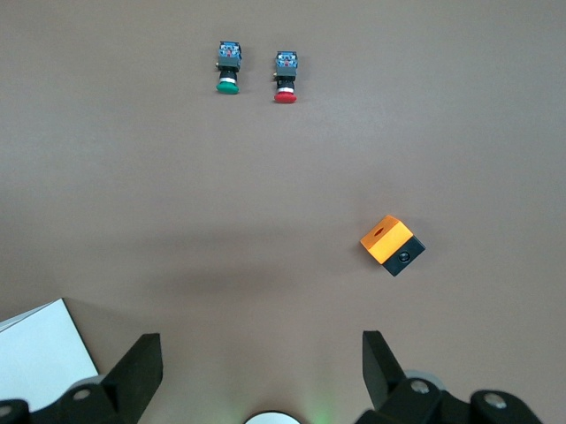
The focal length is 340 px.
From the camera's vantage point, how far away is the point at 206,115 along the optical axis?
0.615 metres

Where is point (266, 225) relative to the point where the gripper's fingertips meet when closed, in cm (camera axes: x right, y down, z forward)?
(-2.4, -3.7, 47.7)

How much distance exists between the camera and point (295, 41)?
1.944ft

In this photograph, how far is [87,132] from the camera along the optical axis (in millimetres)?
626

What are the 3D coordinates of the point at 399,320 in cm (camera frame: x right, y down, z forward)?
(22.1, 20.7, 66.0)

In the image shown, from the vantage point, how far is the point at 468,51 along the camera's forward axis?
586 millimetres

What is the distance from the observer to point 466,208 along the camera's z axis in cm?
62.5

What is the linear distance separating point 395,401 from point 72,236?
71.1cm

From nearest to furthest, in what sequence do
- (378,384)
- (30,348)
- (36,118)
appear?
(378,384), (30,348), (36,118)

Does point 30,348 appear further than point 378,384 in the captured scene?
Yes

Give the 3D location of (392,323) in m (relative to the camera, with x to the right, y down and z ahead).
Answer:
(0.208, 0.215, 0.662)

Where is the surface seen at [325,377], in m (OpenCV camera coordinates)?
(0.082, 0.330, 0.683)

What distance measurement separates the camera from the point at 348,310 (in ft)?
2.167

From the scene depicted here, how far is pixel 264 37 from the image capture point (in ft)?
1.946

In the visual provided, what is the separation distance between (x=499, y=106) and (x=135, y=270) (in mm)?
735

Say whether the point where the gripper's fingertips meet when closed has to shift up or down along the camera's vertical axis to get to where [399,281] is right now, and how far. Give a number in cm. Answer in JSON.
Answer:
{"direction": "down", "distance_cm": 7.0}

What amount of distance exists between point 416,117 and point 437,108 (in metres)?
0.040

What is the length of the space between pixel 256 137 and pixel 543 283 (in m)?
0.603

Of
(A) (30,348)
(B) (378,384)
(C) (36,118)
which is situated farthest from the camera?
(C) (36,118)

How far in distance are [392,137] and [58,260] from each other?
676 millimetres

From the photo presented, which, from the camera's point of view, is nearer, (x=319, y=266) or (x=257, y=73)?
(x=257, y=73)

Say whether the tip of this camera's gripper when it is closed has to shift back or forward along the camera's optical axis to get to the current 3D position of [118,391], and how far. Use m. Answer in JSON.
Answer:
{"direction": "back", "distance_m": 0.050}

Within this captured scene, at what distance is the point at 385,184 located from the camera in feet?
2.045

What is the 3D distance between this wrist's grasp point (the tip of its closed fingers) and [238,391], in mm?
617

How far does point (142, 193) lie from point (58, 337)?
1.009 ft

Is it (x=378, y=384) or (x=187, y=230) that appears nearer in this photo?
(x=378, y=384)

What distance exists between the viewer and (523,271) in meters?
0.639
